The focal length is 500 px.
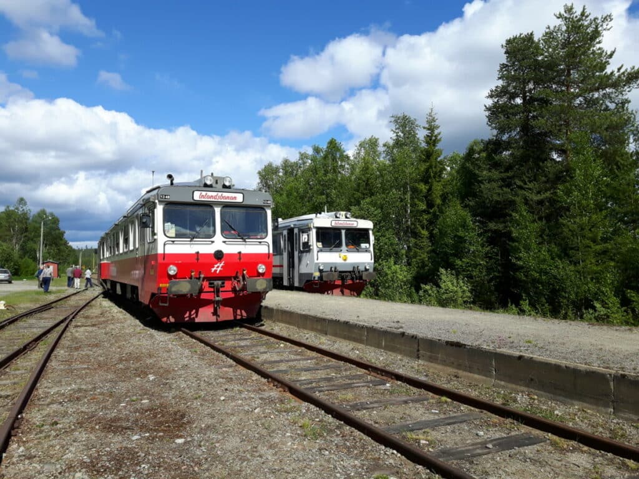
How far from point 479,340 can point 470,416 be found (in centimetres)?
303

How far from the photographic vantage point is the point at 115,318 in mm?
14969

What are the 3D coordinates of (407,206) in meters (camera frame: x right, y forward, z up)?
(7.05, 40.00, 2.64)

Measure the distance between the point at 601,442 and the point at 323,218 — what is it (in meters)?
15.7

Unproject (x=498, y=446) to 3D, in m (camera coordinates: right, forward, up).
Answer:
(1.56, 4.33, -1.80)

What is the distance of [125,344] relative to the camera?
392 inches

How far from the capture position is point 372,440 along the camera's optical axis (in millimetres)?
4512

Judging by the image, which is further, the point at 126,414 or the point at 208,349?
the point at 208,349

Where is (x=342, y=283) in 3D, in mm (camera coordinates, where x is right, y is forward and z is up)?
(904, 19734, -1746)

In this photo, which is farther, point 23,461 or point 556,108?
point 556,108

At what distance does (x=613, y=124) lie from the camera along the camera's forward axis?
83.5 feet

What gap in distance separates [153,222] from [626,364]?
29.8 ft

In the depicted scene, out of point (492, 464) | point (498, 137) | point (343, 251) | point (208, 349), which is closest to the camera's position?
point (492, 464)

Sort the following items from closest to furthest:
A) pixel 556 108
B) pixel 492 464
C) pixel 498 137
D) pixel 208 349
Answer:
pixel 492 464 → pixel 208 349 → pixel 556 108 → pixel 498 137

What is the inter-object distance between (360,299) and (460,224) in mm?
14183

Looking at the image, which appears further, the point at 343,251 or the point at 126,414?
the point at 343,251

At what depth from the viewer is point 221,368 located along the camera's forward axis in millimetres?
7496

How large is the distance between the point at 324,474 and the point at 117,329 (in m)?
9.93

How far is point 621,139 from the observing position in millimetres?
25703

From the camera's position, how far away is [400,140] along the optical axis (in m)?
52.1

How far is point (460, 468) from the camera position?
12.7ft

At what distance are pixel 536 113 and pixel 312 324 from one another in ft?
73.3

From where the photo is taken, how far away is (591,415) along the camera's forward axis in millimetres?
5230
